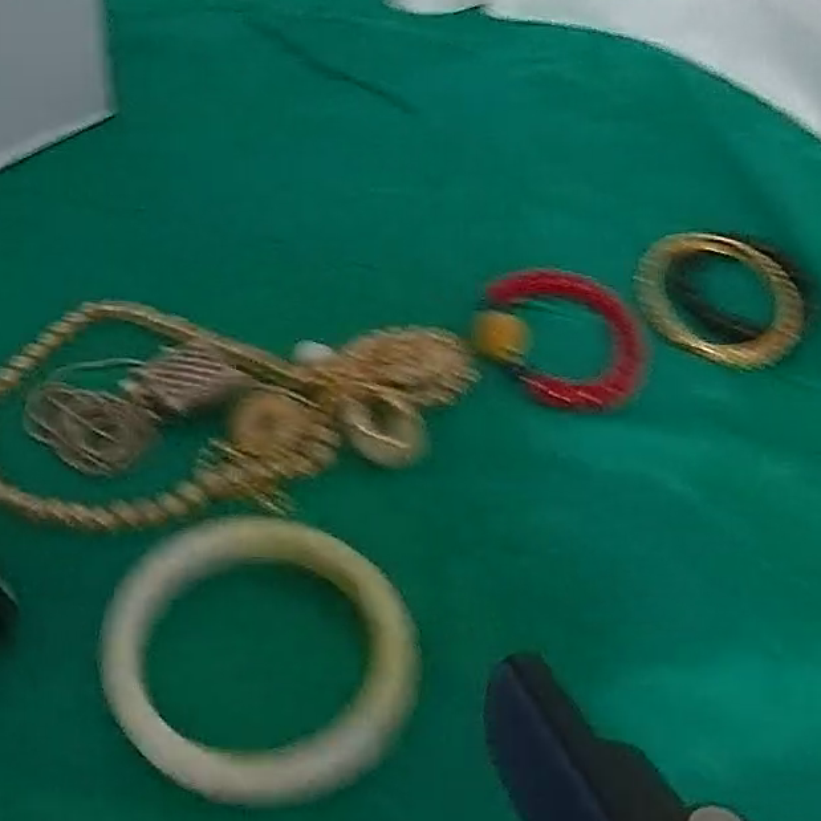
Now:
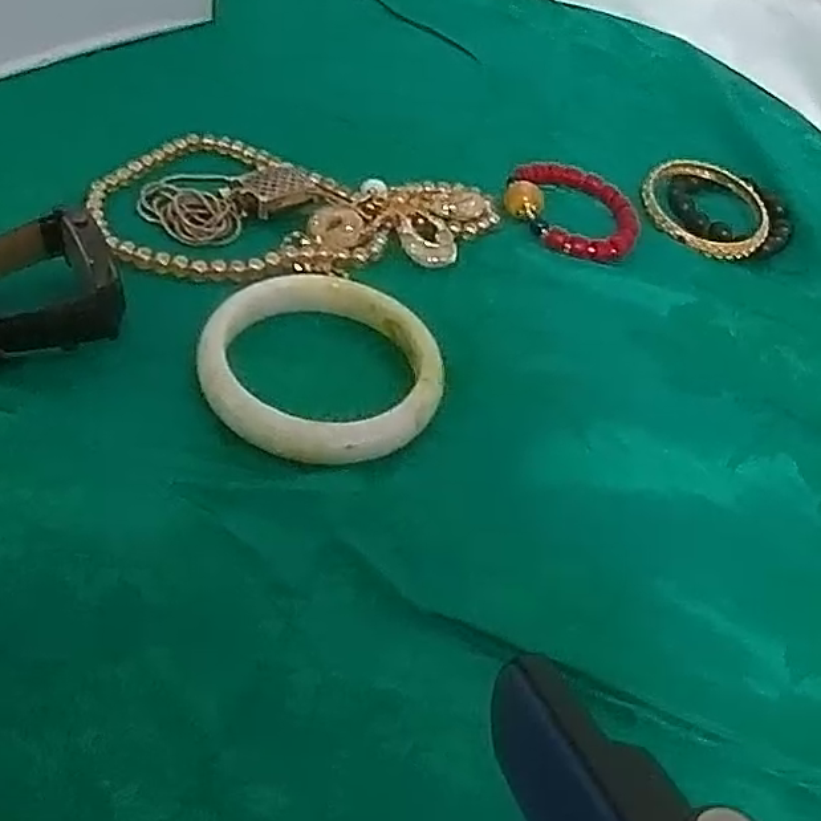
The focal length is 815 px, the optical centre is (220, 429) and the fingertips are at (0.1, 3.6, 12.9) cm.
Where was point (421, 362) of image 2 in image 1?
[384, 639]
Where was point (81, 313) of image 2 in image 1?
out of view
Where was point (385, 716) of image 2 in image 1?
out of view
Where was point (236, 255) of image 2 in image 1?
[147, 488]
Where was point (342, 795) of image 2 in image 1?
out of view
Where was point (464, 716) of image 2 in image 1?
out of view
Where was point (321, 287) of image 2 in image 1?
[251, 537]
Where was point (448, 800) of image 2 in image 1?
out of view
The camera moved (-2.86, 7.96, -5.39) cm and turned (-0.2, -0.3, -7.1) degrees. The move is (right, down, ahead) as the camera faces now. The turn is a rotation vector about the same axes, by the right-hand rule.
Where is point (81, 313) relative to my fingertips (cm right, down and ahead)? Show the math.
Same point in image 1: out of view, so can't triangulate
Estimated depth ≈ 25.3 cm
Right of the camera = (x − centre x) × depth / focal length = (81 − 220) × 25.3 / 815 = -4.3 cm
Down from the camera = (y − centre y) × depth / focal length = (313 − 429) × 25.3 / 815 = -3.6 cm
Offset = (right, down, depth) − fingertips = (-4.3, -3.6, 25.3) − (0.1, 3.6, 12.9) = (-4.4, -7.2, 12.4) cm
Between the fingers? no
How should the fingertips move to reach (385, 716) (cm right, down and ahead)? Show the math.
Same point in image 1: out of view, so can't triangulate
Estimated depth ≈ 18.3 cm
Right of the camera ≈ 3.9 cm
Down from the camera ≈ 6.9 cm
Offset = (right, down, depth) − fingertips = (3.9, 6.9, 18.3) − (0.1, 3.6, 12.9) = (3.8, 3.3, 5.4) cm
Between the fingers? no
